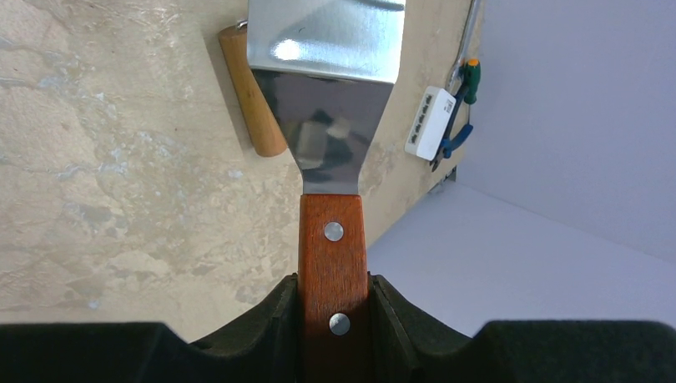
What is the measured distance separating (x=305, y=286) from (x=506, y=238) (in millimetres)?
626

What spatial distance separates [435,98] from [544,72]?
19.7 centimetres

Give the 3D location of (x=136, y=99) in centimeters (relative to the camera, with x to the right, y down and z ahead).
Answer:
(-13.6, -6.2, 24.5)

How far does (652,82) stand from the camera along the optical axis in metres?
0.482

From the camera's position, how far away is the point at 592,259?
59.2 cm

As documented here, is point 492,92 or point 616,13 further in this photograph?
point 492,92

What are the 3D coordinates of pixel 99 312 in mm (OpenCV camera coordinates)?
(-187, 95, 281)

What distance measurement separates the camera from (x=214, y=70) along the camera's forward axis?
27.9 cm

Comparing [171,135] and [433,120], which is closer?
[171,135]

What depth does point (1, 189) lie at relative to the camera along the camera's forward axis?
0.208 meters

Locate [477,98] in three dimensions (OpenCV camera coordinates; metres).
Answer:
(0.258, -0.171, 0.668)

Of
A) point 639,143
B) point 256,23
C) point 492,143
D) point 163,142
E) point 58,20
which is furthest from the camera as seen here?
point 492,143

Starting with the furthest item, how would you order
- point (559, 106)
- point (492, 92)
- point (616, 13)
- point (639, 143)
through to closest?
point (492, 92)
point (559, 106)
point (639, 143)
point (616, 13)

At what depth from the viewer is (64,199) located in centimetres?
23.4

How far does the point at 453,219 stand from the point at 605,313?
0.276 metres

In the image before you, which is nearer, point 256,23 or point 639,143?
point 256,23

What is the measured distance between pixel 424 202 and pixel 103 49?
0.624m

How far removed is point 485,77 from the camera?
63.8cm

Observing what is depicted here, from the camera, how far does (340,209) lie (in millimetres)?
122

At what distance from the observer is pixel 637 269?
566 mm

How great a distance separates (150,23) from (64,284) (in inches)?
7.48

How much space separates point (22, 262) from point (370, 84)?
0.262 metres

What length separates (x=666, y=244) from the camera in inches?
22.19
